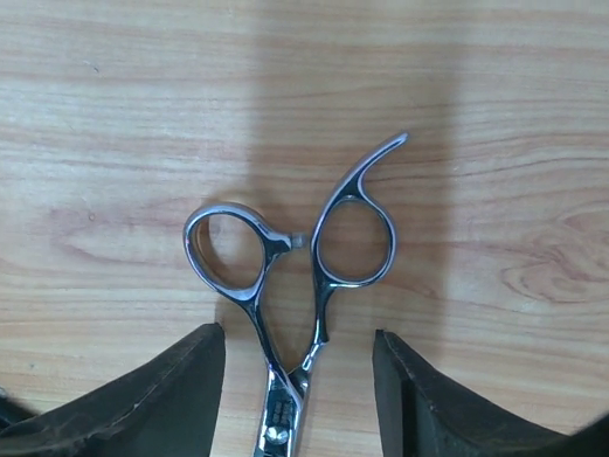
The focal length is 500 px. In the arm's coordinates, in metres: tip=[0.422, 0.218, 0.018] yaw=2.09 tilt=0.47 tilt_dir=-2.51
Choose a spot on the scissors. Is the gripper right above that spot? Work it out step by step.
Scissors: at (289, 382)
Spot straight below the gripper: (297, 333)
Gap right in the image ≈ -0.003 m
Gap up in the image ≈ -0.017 m
Image right, in the arm's axes = (cos(yaw), sin(yaw)) = (cos(2.09), sin(2.09)) = (-0.496, 0.868)
Image up, in the arm's axes = (-sin(yaw), cos(yaw)) = (-0.868, -0.496)
Move = gap right · image right + gap up · image up = -0.003 · (-0.496, 0.868) + (-0.017) · (-0.868, -0.496) = (0.016, 0.006) m
Target = tip + move = (0.422, 0.218) + (0.016, 0.006) = (0.438, 0.224) m
Distance to move = √(0.016² + 0.006²) = 0.017 m
Lined up (within 0.02 m)? 0.017 < 0.02, so yes
